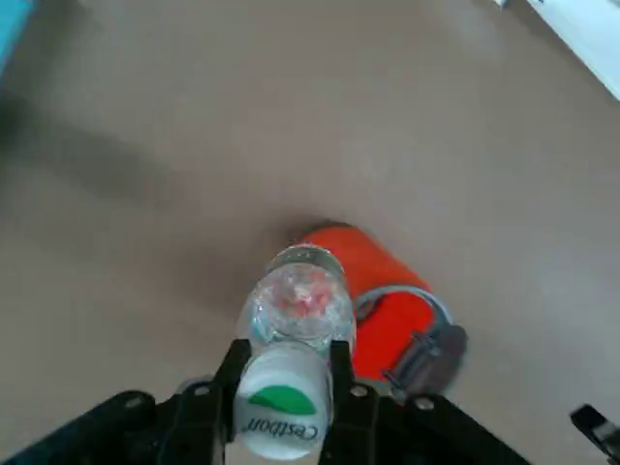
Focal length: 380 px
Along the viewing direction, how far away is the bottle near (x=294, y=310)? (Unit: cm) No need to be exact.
Around 17 centimetres
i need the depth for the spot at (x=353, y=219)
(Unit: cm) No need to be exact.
Around 59 centimetres
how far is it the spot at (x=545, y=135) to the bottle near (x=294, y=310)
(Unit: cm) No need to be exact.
Around 64 centimetres
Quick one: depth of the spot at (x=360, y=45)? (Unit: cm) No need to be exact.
Around 51 centimetres
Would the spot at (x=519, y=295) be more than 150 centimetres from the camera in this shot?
No
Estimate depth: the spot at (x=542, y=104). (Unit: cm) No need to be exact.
Around 61 centimetres
